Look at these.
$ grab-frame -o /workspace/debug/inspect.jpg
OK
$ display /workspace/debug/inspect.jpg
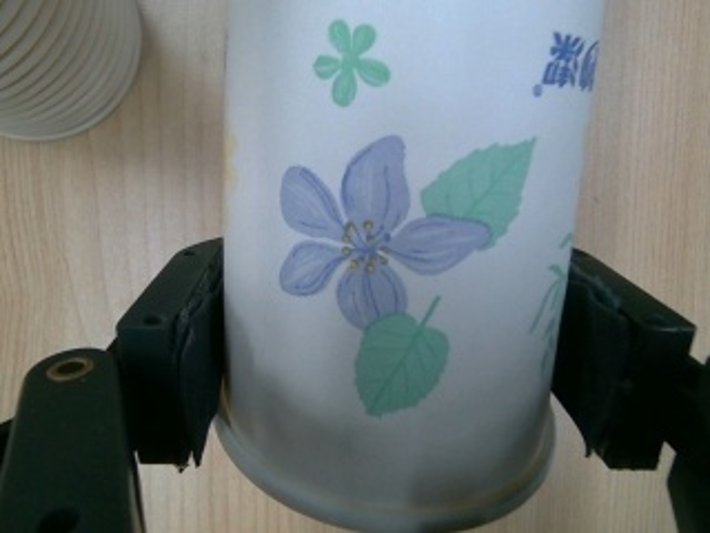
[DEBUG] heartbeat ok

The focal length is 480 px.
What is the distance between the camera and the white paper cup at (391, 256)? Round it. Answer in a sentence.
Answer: The depth at the white paper cup at (391, 256) is 2 inches.
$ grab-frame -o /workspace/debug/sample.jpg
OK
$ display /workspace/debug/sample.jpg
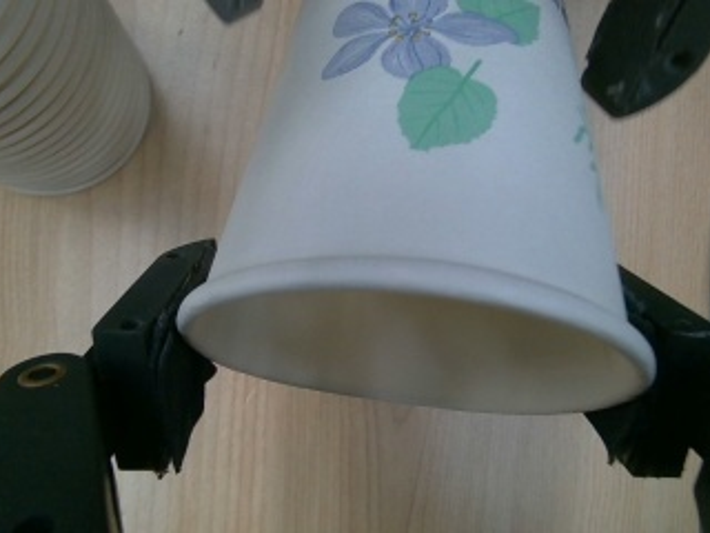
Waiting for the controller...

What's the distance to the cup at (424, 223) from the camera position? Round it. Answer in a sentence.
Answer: The distance from the camera to the cup at (424, 223) comes out to 2 inches.
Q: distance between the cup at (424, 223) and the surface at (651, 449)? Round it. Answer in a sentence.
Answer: As the crow flies, the cup at (424, 223) to the surface at (651, 449) is 2 inches.
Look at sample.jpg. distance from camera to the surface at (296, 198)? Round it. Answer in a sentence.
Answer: Along the camera's viewing axis, the surface at (296, 198) is 2 inches out.
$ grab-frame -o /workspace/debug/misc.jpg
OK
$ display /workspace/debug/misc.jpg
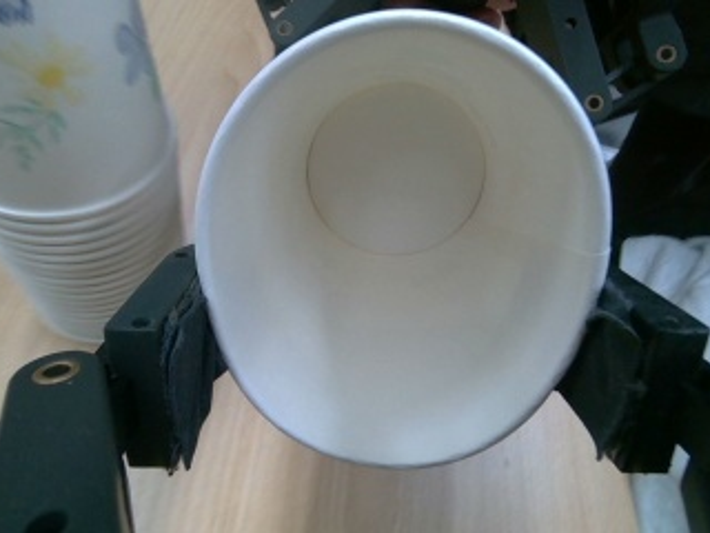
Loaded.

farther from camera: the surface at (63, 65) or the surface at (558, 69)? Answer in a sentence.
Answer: Out of the surface at (63, 65) and the surface at (558, 69), the one further from the camera is the surface at (558, 69).
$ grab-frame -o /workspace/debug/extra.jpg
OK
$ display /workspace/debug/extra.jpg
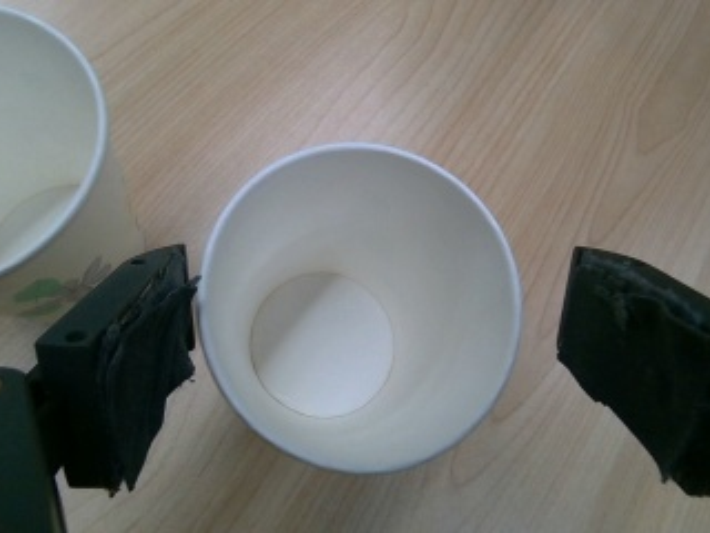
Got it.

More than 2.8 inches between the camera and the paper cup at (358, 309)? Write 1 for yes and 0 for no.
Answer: 1
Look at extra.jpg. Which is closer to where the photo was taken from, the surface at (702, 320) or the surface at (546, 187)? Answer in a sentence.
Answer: From the camera's viewpoint, the closer of the surface at (702, 320) and the surface at (546, 187) is the surface at (702, 320).
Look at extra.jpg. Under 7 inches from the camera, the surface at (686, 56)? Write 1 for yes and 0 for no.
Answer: 0
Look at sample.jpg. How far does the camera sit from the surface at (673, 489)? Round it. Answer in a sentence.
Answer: From the lens, the surface at (673, 489) is about 8 inches away.
